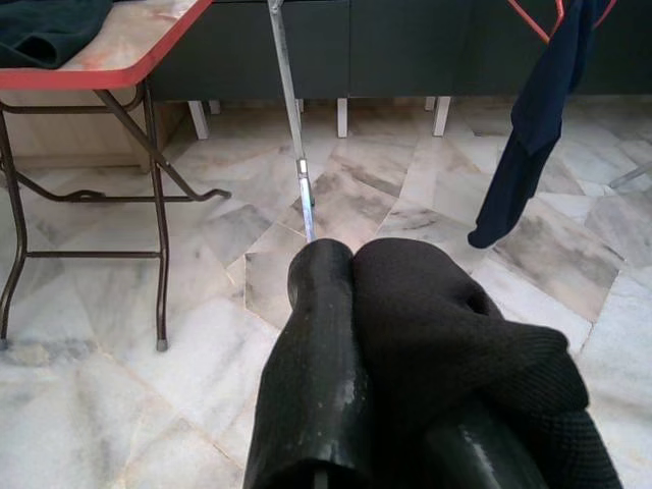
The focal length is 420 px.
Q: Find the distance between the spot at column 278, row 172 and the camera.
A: 1497 millimeters
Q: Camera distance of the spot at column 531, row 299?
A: 1044 millimeters
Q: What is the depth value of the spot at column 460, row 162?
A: 1515 millimeters
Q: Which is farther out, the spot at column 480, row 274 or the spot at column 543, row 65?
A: the spot at column 480, row 274
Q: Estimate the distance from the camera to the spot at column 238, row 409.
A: 858 millimeters
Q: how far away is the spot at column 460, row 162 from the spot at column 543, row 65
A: 828 millimeters
